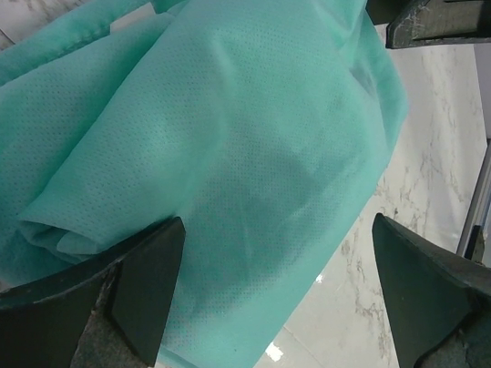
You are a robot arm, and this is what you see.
> Need to know: does aligning with the teal cloth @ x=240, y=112 require a leftward move of the jaws? Yes or no?
Yes.
> Still short of the teal cloth after the jaws advance 10 millimeters straight ahead? Yes or no?
Yes.
